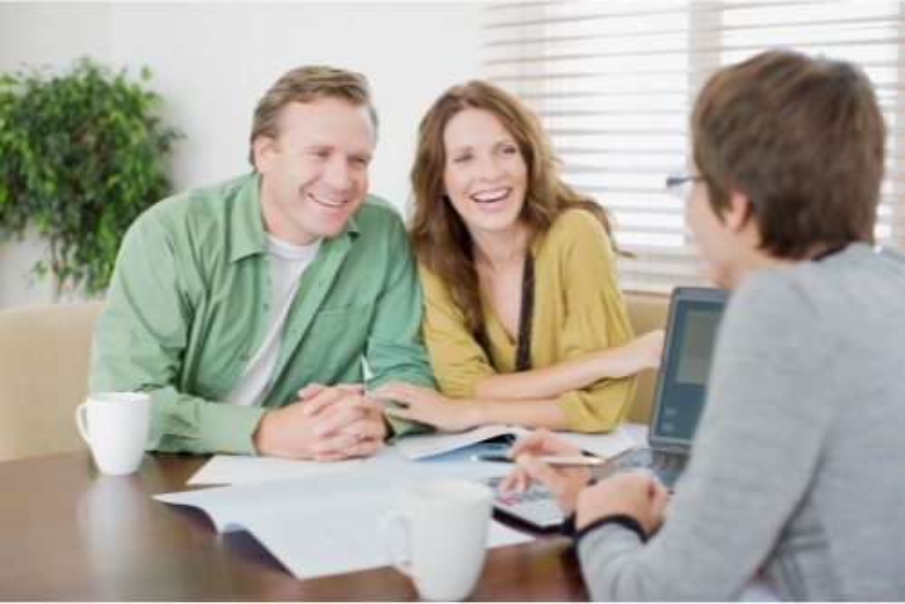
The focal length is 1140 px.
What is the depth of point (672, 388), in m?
1.614
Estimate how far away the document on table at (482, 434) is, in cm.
164.4
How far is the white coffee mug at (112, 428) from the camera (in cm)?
145.4
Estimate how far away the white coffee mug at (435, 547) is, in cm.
99.6
